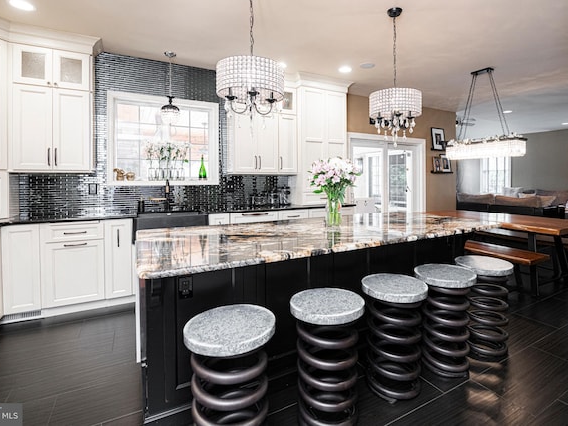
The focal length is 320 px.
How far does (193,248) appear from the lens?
1.68 metres

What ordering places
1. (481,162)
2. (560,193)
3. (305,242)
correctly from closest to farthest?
(305,242), (560,193), (481,162)

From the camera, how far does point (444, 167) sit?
21.7ft

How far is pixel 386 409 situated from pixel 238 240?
1.26 meters

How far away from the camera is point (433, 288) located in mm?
2043

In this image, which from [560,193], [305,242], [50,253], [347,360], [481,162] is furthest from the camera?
[481,162]

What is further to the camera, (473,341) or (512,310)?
(512,310)

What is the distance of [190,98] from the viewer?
4.08 meters

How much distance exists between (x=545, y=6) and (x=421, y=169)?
11.9ft

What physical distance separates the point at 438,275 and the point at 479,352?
2.45 ft

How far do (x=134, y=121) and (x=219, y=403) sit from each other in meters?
3.58

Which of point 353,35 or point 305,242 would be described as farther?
point 353,35

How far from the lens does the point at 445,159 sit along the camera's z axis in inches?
260

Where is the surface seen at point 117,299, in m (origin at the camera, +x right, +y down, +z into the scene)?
(-1.80, 0.94, 3.36)

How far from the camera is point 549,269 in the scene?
14.8ft

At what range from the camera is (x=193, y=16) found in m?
2.84

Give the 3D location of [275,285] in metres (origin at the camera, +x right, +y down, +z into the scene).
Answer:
(-0.06, 0.44, 1.93)

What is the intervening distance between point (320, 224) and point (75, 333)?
2.32m

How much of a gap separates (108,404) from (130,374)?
30 centimetres

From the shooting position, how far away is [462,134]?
9.94m

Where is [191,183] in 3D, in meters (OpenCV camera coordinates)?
(-1.19, -0.38, 4.01)

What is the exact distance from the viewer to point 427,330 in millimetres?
2129

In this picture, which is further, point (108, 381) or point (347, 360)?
point (108, 381)
